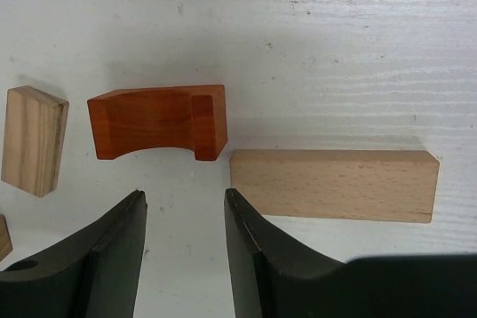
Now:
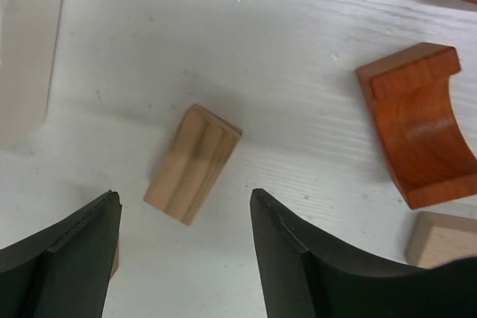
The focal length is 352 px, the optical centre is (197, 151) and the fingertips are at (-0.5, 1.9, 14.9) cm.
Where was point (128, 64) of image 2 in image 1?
out of view
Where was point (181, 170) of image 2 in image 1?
[19, 148]
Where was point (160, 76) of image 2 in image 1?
out of view
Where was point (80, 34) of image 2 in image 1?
out of view
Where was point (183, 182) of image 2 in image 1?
[24, 159]
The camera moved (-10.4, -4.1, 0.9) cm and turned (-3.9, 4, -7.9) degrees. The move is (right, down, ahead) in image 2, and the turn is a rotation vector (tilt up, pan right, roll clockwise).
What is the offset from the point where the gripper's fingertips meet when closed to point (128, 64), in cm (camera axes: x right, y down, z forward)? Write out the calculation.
Same point in image 1: out of view, so can't triangulate
Depth ~ 18.3 cm
Right of the camera = (x - centre x) * depth / focal length = (128 - 197) * 18.3 / 352 = -3.6 cm
Down from the camera = (y - centre y) * depth / focal length = (64 - 151) * 18.3 / 352 = -4.5 cm
From the fingertips = (right, down, depth) - fingertips = (-3.6, -4.5, 18.3) - (-0.5, 1.9, 14.9) = (-3.1, -6.4, 3.4) cm
Would closing now pinch that exact spot? no
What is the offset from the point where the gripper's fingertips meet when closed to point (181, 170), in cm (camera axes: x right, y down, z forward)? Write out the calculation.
Same point in image 1: (19, 148)
Lens distortion: small
Without the rotation = (19, 148) rotated by (3.9, -4, 7.9) degrees = (-10, 96)
Shift in x = -10 - 181 = -191 px
Pixels from centre = -10 - 197 = -207 px
Depth = (focal length * move right - pixels from centre * move ahead) / shift = (352 * (-10.4) - (-207) * 0.9) / (-191) = (-3660.8 - (-186.3)) / (-191) = -3474.5 / (-191) = 18.2 cm
Right of the camera = (x - centre x) * depth / focal length = (181 - 197) * 18.2 / 352 = -0.8 cm
Down from the camera = (y - centre y) * depth / focal length = (170 - 151) * 18.2 / 352 = 1.0 cm
From the fingertips = (right, down, depth) - fingertips = (-0.8, 1.0, 18.2) - (-0.5, 1.9, 14.9) = (-0.3, -0.9, 3.3) cm
Would closing now pinch that exact spot? no
